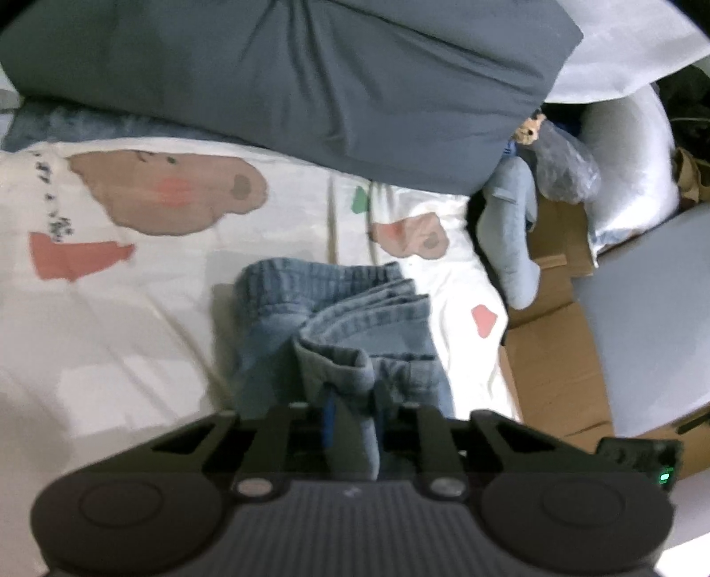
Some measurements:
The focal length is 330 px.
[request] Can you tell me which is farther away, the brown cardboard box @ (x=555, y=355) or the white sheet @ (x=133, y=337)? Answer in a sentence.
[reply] The brown cardboard box is farther.
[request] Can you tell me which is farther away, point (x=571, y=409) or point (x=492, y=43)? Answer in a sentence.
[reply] Point (x=571, y=409) is farther.
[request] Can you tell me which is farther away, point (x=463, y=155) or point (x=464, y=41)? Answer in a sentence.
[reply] Point (x=463, y=155) is farther.
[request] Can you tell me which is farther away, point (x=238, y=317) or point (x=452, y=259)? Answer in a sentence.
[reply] Point (x=452, y=259) is farther.
